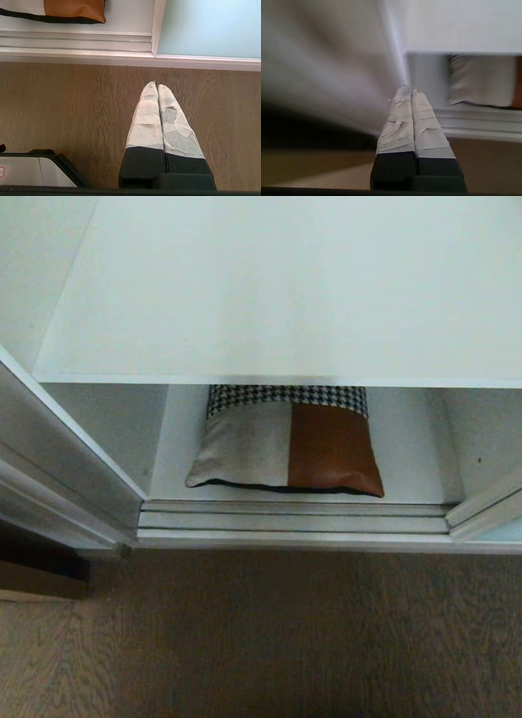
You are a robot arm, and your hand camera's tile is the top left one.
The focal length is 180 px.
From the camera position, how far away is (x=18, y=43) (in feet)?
2.408

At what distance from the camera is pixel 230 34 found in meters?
0.523

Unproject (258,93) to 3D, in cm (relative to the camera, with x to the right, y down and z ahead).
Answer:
(54.4, -1.8, 71.0)

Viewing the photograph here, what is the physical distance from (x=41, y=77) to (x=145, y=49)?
0.461m

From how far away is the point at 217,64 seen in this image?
2.315 feet

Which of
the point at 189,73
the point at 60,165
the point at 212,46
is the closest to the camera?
the point at 60,165

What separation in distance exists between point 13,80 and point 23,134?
23.9 cm

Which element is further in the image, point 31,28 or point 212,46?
point 31,28

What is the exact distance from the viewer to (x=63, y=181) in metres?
0.438

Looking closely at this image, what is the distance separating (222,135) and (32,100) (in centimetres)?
78.7

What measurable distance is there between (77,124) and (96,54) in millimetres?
288

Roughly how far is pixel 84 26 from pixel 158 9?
0.380m

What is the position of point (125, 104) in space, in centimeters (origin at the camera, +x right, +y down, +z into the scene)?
(-1.9, 2.8, 72.6)

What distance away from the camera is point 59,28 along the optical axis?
0.734 meters

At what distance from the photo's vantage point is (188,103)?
2.339 feet

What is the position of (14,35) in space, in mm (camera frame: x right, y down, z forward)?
(-475, -255, 743)

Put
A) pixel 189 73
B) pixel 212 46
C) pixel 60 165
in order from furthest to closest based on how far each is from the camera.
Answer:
pixel 189 73
pixel 212 46
pixel 60 165

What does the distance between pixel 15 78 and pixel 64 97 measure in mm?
233

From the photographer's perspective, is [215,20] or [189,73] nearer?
[215,20]

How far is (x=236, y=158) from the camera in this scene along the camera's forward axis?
658 mm

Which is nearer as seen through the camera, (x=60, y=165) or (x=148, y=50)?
(x=60, y=165)

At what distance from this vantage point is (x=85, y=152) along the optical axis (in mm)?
689

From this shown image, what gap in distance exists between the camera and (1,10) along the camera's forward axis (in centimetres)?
64.3
